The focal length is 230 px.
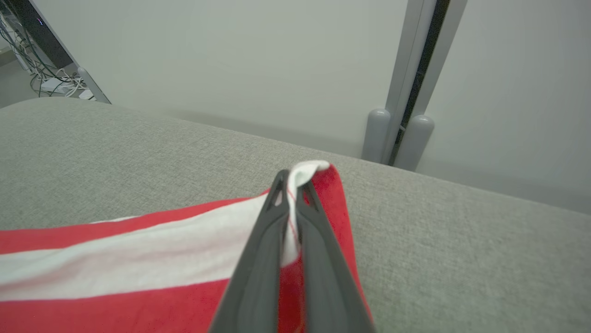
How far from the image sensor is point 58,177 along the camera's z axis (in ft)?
0.606

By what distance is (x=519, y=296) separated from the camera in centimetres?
10.9

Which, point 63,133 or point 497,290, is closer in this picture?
point 497,290

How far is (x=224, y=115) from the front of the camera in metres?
0.528

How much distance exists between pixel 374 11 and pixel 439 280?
27.7 centimetres

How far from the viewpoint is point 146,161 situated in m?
0.197

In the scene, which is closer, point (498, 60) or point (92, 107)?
point (498, 60)

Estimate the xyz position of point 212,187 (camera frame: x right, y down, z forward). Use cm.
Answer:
(-6.3, 1.8, 17.1)

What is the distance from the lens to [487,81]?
269mm

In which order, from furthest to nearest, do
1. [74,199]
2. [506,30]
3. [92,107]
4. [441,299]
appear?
[92,107], [506,30], [74,199], [441,299]

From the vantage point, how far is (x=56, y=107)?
0.966 ft

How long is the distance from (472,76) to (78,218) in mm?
416

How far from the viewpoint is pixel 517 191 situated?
0.390m

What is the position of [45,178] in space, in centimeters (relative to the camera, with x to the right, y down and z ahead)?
(-21.8, 1.3, 18.5)

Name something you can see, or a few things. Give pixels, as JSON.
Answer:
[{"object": "garment", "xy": [138, 259]}, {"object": "grey post", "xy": [419, 140]}]

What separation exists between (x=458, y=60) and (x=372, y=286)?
11.09 inches

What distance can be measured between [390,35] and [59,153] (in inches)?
14.80

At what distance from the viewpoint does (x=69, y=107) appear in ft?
0.957
